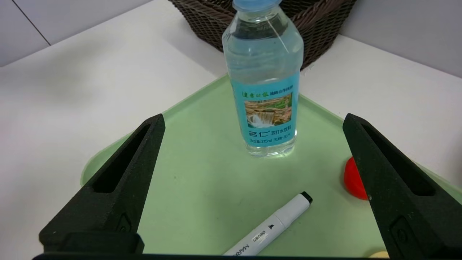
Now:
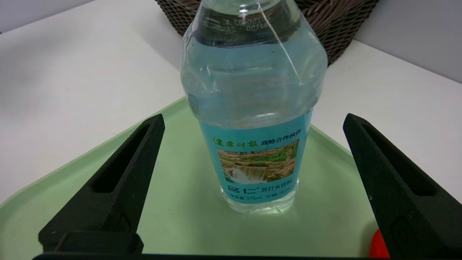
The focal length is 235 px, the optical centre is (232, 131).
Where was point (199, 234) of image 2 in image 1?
[230, 172]
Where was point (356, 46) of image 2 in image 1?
[341, 39]
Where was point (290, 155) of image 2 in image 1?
[288, 104]
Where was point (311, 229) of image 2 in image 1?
[306, 164]
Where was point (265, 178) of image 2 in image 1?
[273, 122]
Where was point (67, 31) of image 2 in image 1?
[105, 39]
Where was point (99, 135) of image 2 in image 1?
[147, 115]
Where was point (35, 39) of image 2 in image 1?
[80, 48]
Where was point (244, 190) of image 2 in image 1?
[260, 133]
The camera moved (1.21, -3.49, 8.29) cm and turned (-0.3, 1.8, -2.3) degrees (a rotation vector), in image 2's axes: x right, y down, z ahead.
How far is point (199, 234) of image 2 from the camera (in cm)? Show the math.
Match in image 1: (230, 172)
Lens distortion: small
Without the rotation = (230, 172) rotated by (0.3, -1.8, 2.3) degrees = (221, 171)
Parallax in y = 171 − 234 = -63 px
Pixels from centre = 171 − 131 = 40 px
Depth = (focal length × move down − pixels from centre × move ahead) ÷ parallax = (235 × (-3.49) − 40 × 8.29) ÷ (-63) = (-820.15 − 331.6) ÷ (-63) = -1151.75 ÷ (-63) = 18.3 cm
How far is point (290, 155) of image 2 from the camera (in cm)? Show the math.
Match in image 1: (288, 104)
Lens distortion: small
Without the rotation = (288, 104) rotated by (0.3, -1.8, 2.3) degrees = (281, 105)
Parallax in y = 105 − 155 = -50 px
Pixels from centre = 105 − 131 = -26 px
Depth = (focal length × move down − pixels from centre × move ahead) ÷ parallax = (235 × (-3.49) − (-26) × 8.29) ÷ (-50) = (-820.15 − (-215.54)) ÷ (-50) = -604.61 ÷ (-50) = 12.1 cm
